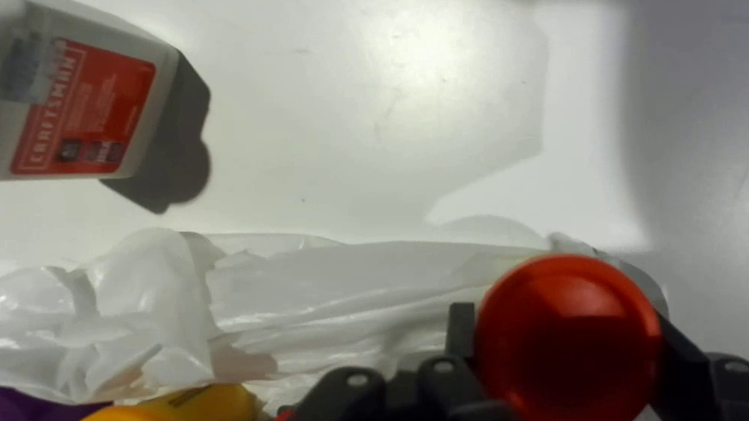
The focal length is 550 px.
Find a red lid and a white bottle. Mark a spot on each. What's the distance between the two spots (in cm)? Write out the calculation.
Red lid: pixel (569, 332), depth ≈ 15.2 cm
White bottle: pixel (70, 68), depth ≈ 16.7 cm
Gap across the image ≈ 16.7 cm
Depth gap = 16.7 - 15.2 = 1.5 cm
Straight-line distance = sqrt(gap across the image^2 + depth gap^2) = sqrt(16.7^2 + 1.5^2) = 16.8 cm
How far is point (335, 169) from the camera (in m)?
0.210
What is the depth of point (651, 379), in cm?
14.8
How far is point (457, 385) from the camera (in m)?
0.118
